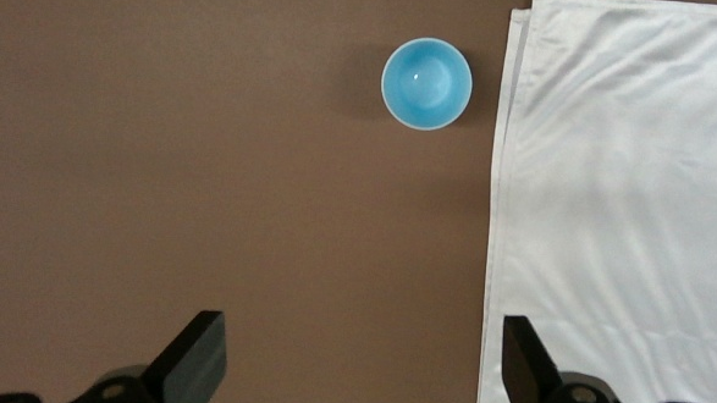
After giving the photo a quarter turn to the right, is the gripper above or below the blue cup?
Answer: Above.
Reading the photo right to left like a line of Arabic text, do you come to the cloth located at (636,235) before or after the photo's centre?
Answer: Before.
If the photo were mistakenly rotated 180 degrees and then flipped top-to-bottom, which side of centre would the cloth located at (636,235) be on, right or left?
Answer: Left.
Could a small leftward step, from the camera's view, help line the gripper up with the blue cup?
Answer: No.
